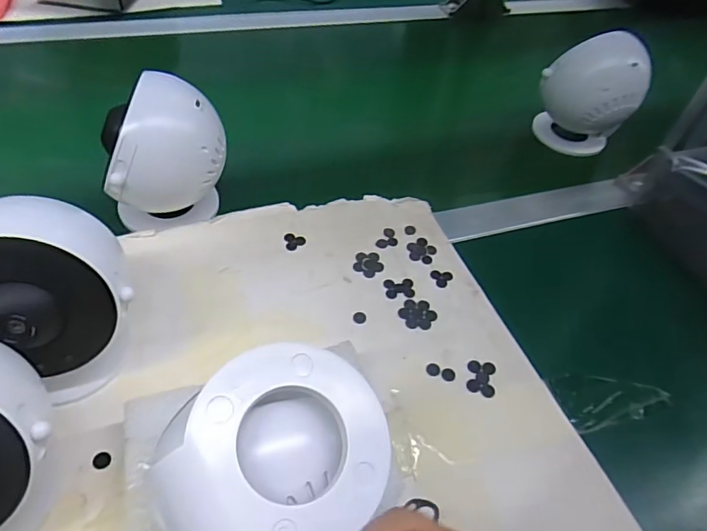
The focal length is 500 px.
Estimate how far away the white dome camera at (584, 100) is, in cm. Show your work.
Edges: (591, 37), (591, 155)
Actual size ≈ 13.1 cm
Size in pixels = 155 − 37 = 118 px
Depth = focal length × actual size / size in pixels = 500 × 13.1 / 118 = 55.5 cm
